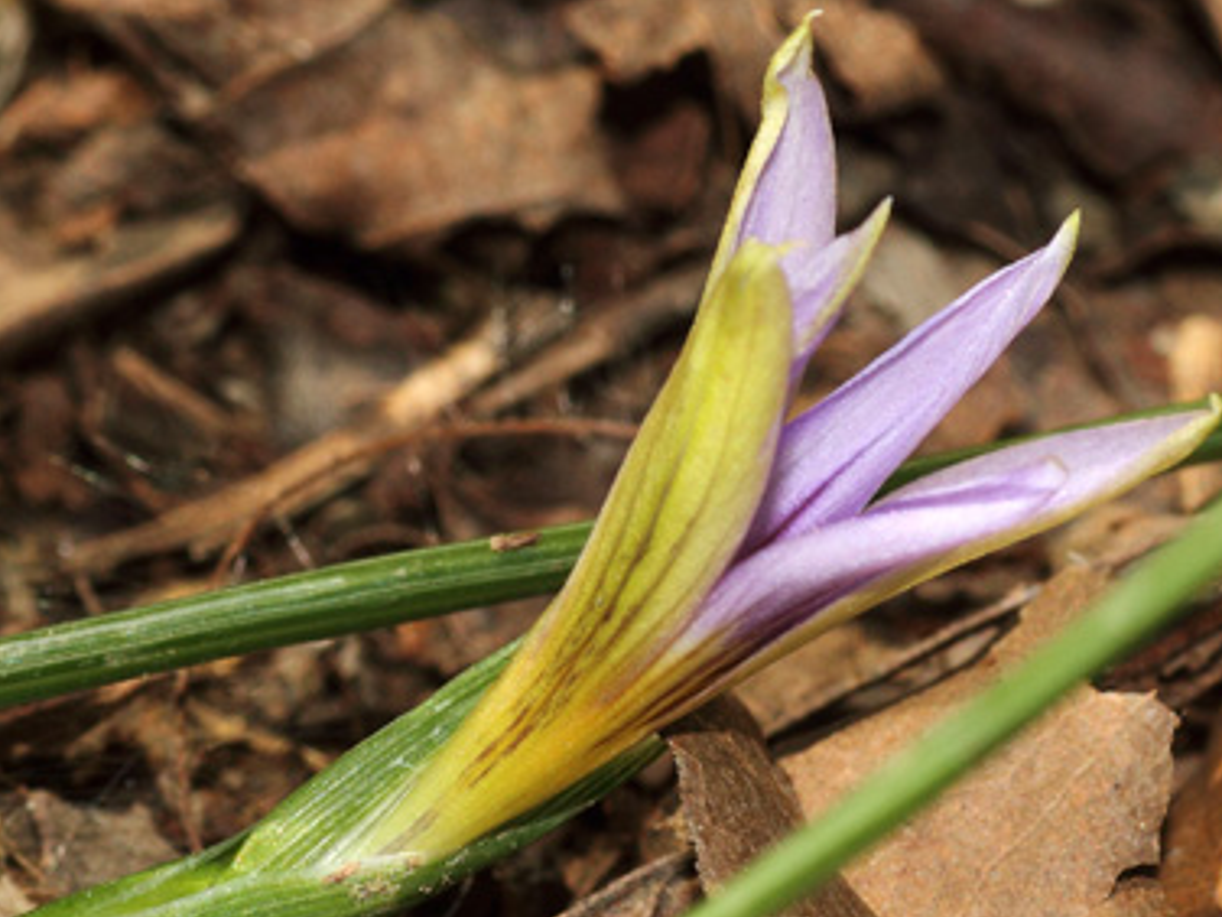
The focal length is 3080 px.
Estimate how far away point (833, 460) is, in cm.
9.8
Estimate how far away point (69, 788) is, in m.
0.133
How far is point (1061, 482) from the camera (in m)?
0.093
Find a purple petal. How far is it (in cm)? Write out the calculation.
Pixel: (875, 551)
Endpoints: (690, 629), (1067, 473)
Size in the image = sqrt((1067 - 690)**2 + (629 - 473)**2) = 408 px
Real size ~ 1.3 cm
Distance from the camera = focal length * real size / size in the image = 3080 * 1.3 / 408 = 9.8 cm
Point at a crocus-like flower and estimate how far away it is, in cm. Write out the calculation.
Pixel: (765, 495)
Endpoints: (420, 853), (1070, 222)
Size in the image = sqrt((1070 - 420)**2 + (853 - 222)**2) = 906 px
Real size ~ 2.8 cm
Distance from the camera = focal length * real size / size in the image = 3080 * 2.8 / 906 = 9.5 cm
